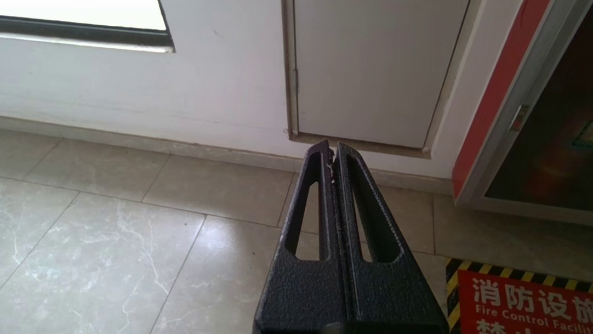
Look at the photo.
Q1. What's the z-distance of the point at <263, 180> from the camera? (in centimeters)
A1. 153 cm

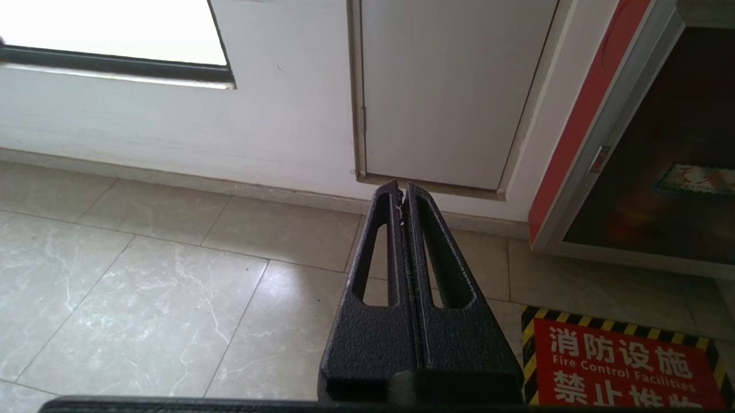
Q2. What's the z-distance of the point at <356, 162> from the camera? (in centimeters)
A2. 137 cm

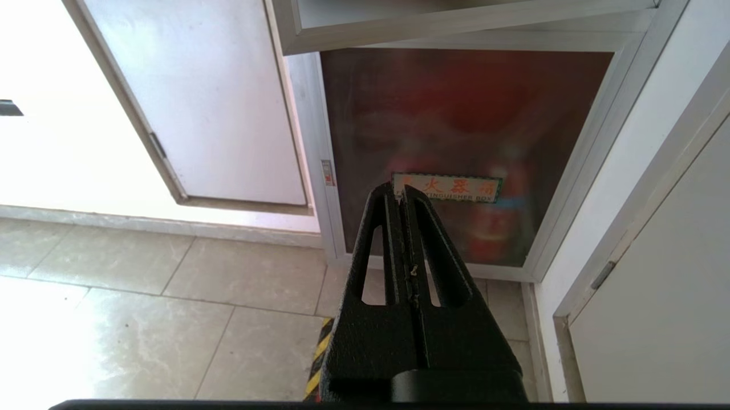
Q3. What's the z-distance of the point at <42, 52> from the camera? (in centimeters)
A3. 106 cm

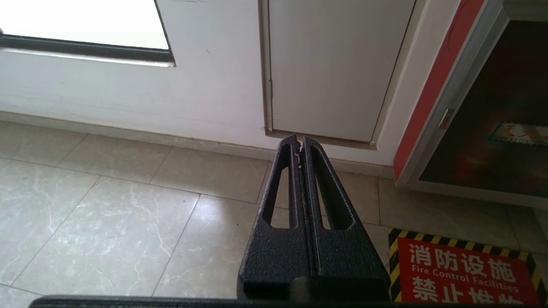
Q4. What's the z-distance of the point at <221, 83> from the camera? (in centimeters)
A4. 126 cm

